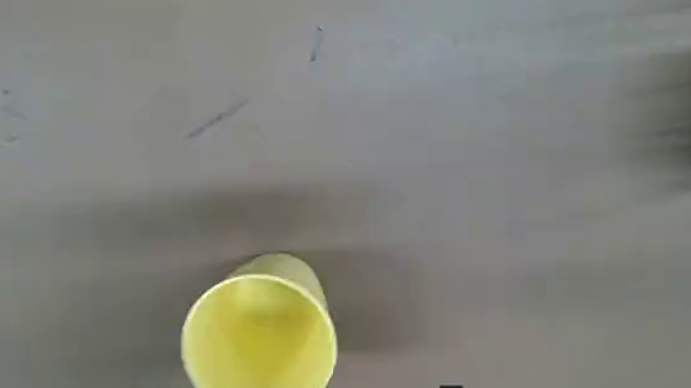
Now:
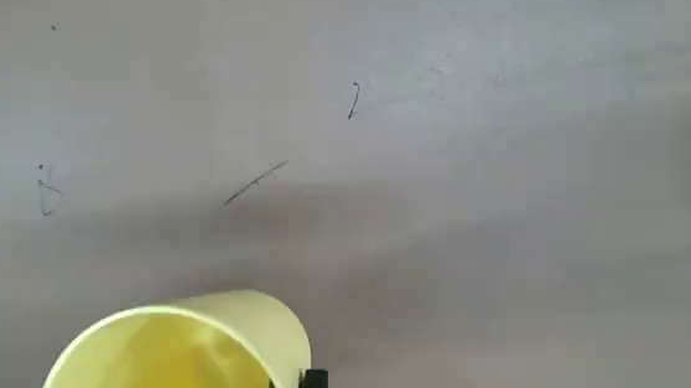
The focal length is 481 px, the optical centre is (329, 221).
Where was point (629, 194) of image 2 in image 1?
[567, 145]
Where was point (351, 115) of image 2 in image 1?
[312, 59]
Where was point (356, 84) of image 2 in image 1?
[319, 30]
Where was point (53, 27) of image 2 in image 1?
out of view
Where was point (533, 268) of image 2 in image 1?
[476, 211]
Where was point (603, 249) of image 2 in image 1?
[541, 197]
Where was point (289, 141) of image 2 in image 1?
[249, 77]
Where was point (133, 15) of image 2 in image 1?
out of view
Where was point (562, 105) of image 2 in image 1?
[510, 57]
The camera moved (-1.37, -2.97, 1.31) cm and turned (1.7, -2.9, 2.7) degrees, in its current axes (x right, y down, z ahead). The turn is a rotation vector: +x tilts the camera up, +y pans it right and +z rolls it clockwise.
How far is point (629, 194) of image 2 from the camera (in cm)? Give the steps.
Match in image 1: (567, 145)
Lens distortion: small
Without the rotation = (567, 145) rotated by (-1.7, 2.9, -2.7) degrees = (593, 146)
Shift in y = 146 - 194 = -48 px
Pixels from centre = 146 - 221 = -75 px
Depth = (focal length * move down - pixels from centre * move ahead) / shift = (481 * (-2.97) - (-75) * 1.31) / (-48) = (-1428.57 - (-98.25)) / (-48) = -1330.32 / (-48) = 27.7 cm
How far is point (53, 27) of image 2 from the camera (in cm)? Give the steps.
Match in image 1: out of view, so can't triangulate
Depth by eye ~ 27.7 cm
